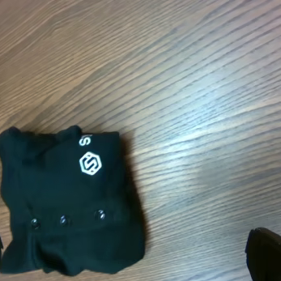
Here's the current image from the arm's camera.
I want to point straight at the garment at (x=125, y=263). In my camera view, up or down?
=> That's a move down.
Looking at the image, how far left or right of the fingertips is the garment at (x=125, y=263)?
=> About 0.2 cm right.
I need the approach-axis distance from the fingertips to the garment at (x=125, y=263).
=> 14.6 cm ahead.
